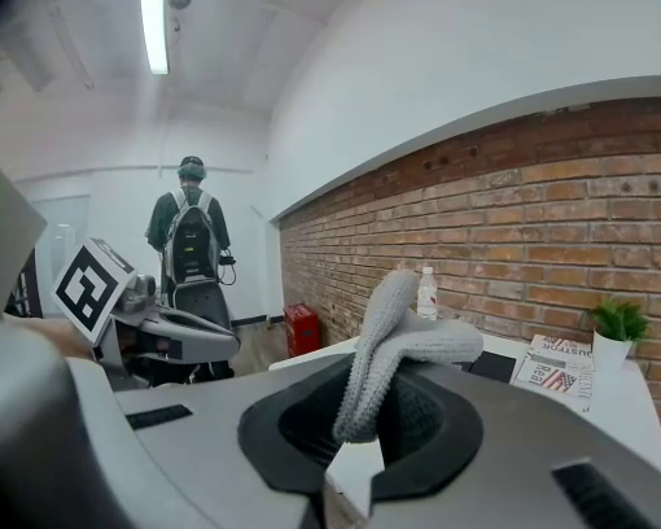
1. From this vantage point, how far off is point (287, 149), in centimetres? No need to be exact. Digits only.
182
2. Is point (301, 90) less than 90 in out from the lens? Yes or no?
Yes
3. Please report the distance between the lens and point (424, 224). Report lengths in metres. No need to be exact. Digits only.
0.71
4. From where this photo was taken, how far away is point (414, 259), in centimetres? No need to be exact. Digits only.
77
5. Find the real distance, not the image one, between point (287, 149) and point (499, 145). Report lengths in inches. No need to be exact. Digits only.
74
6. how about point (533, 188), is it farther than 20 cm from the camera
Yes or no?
Yes
